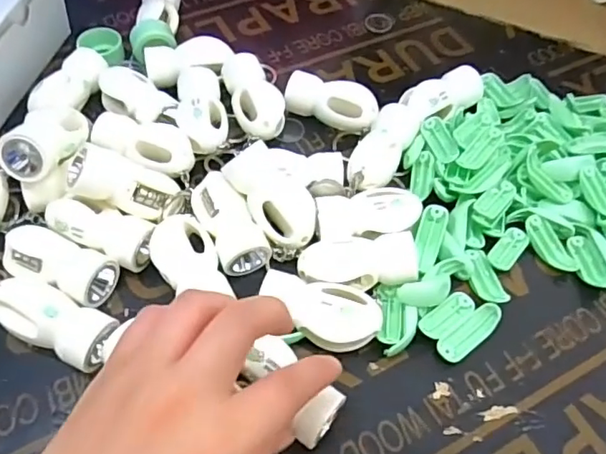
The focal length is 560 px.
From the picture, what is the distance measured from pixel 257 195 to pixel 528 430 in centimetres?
19.5

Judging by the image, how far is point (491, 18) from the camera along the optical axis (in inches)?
19.34

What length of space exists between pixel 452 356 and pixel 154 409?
0.169 m

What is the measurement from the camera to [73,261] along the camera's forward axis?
12.49 inches

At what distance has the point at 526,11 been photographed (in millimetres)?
489

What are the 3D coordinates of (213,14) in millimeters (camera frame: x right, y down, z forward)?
(-77, -182, 479)

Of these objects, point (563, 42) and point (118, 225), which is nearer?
point (118, 225)

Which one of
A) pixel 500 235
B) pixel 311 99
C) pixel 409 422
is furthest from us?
pixel 311 99

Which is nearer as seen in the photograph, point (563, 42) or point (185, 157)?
point (185, 157)

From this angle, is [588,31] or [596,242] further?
[588,31]

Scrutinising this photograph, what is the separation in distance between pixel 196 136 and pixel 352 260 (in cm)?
13.4

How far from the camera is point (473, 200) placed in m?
0.349

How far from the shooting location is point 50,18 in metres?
0.418

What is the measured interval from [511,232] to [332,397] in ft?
0.542

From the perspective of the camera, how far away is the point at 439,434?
0.946ft

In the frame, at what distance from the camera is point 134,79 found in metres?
0.396

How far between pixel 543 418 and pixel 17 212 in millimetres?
331

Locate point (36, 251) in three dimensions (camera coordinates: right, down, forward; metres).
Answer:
(-0.150, 0.014, 0.314)

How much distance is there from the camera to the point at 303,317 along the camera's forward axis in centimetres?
29.6

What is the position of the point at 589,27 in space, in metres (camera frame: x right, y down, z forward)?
(0.245, -0.171, 0.479)

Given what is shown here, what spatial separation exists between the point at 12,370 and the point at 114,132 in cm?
15.7

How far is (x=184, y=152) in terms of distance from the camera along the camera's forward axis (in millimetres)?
362

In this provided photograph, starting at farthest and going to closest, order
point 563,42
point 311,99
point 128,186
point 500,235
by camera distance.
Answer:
point 563,42, point 311,99, point 500,235, point 128,186
